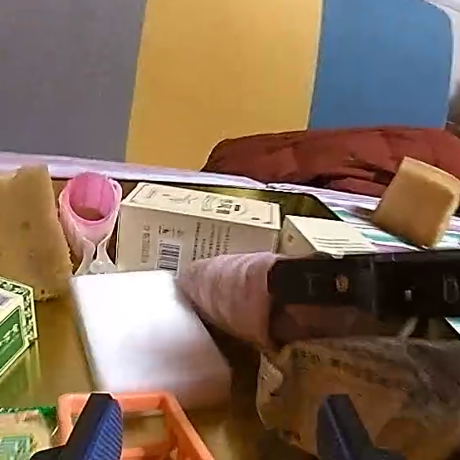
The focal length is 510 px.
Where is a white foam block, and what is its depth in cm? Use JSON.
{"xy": [144, 335], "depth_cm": 24.1}
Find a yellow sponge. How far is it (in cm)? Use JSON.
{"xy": [420, 201], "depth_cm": 46.5}
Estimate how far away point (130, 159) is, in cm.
103.2
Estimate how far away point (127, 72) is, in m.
0.97
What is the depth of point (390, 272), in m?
0.14
